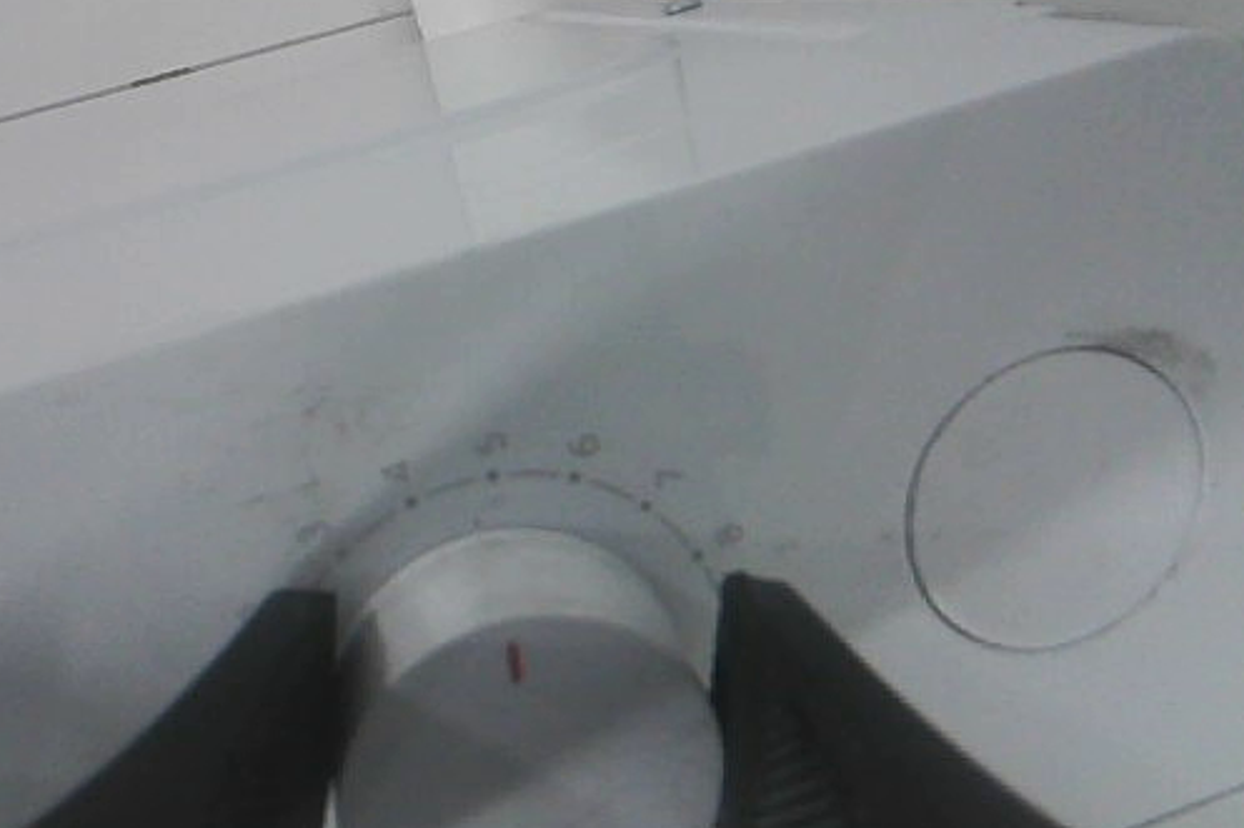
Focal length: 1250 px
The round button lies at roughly 137 mm from the camera.
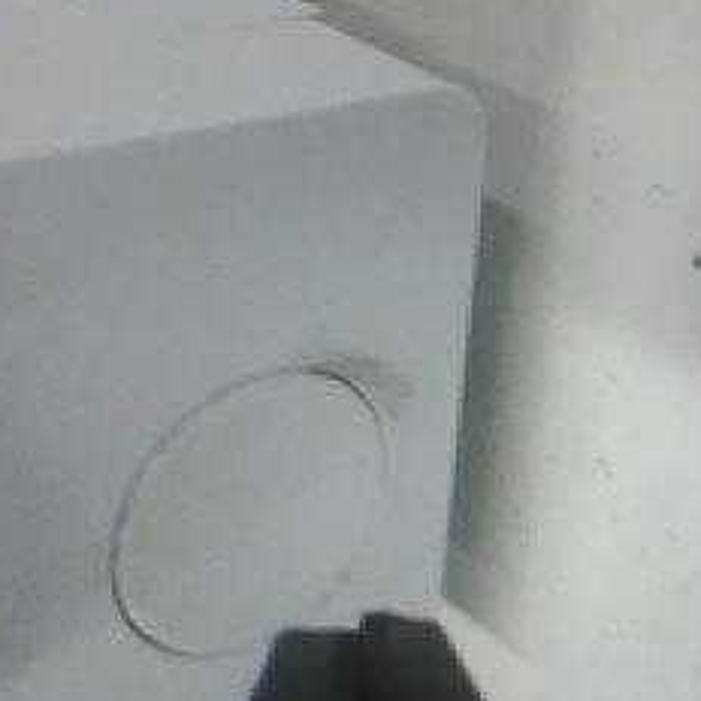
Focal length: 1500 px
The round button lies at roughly 162 mm from the camera.
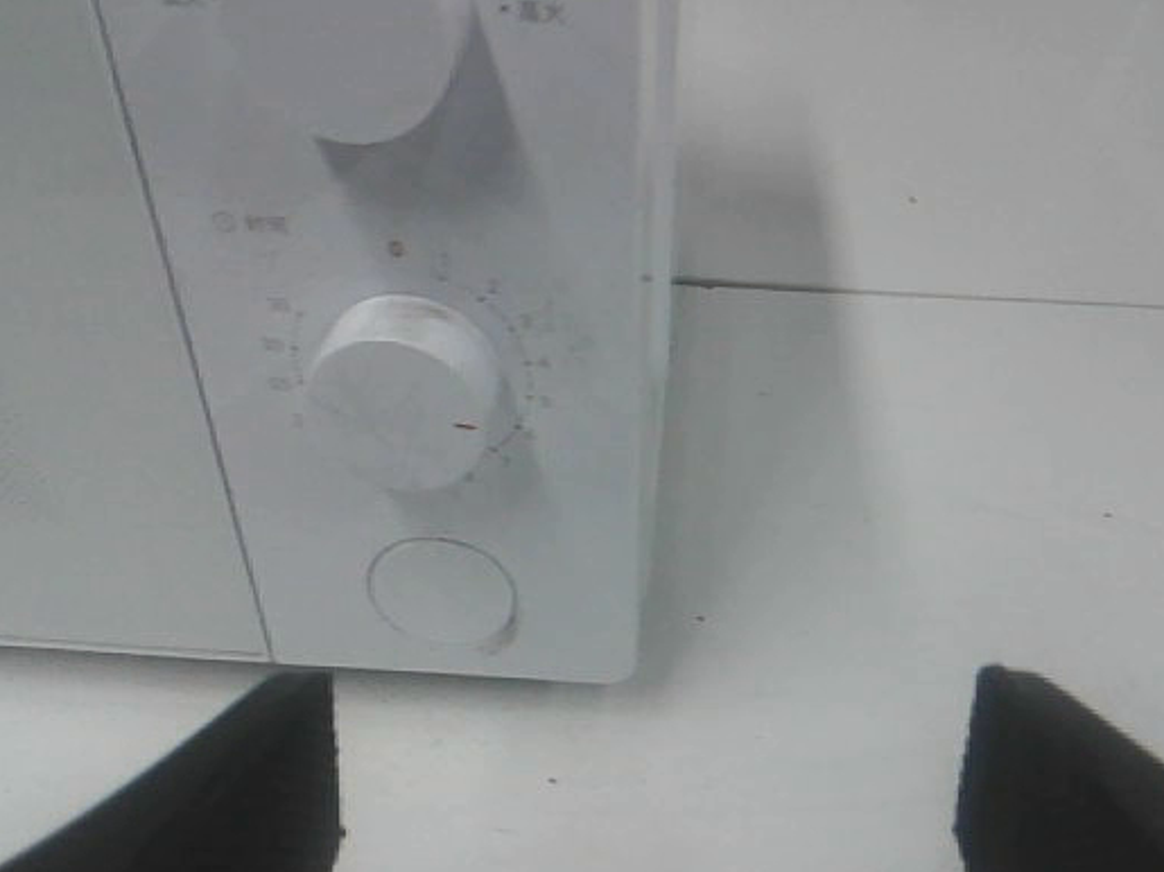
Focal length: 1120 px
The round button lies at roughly 272 mm from the camera.
